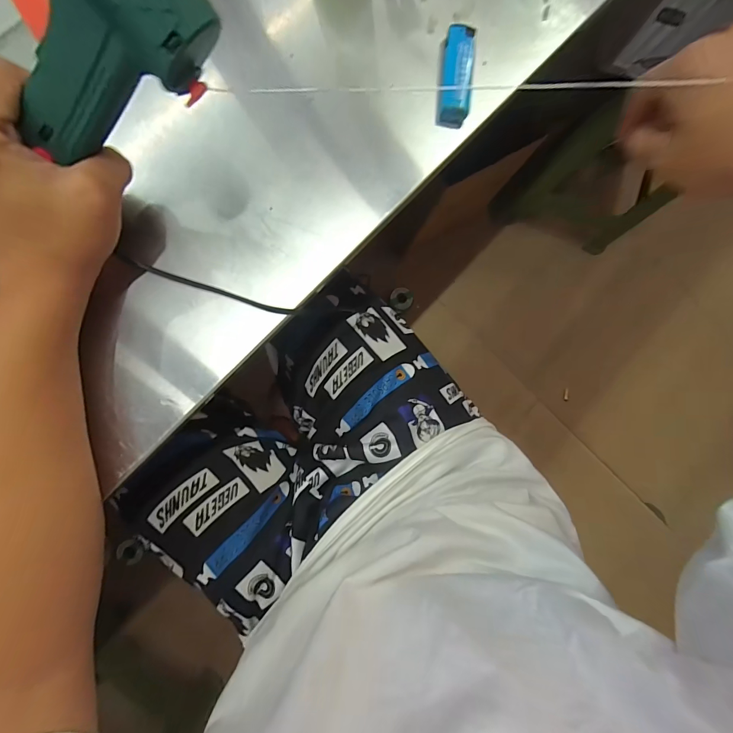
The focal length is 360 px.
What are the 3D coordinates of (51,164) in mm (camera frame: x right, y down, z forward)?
(-176, -113, 201)

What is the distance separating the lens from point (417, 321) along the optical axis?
1080mm

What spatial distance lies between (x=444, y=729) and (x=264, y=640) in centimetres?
18.9

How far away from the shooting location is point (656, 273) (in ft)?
4.179

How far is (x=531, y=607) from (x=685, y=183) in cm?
27.6

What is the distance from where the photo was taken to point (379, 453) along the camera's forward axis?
385 millimetres

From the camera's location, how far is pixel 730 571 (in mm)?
208

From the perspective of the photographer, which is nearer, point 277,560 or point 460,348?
point 277,560

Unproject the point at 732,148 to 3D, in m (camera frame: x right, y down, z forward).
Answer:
(0.200, -0.119, 0.196)

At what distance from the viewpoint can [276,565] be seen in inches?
14.71

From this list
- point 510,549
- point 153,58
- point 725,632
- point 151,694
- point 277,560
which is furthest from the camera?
point 151,694

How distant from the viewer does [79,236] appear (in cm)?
21.3

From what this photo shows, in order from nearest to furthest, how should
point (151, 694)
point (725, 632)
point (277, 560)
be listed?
point (725, 632) → point (277, 560) → point (151, 694)

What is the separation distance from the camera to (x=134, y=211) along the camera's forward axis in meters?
0.265

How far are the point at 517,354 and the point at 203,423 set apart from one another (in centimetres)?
103.0

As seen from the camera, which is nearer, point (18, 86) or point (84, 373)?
point (18, 86)

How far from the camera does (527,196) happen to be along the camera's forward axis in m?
1.005

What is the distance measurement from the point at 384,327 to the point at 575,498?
0.785 meters

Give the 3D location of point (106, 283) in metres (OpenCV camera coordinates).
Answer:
(-0.186, -0.059, 0.255)

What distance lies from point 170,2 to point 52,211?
0.409 ft

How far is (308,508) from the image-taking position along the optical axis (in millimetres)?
402

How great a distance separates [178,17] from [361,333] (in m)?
0.293

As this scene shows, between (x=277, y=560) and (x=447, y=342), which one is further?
(x=447, y=342)
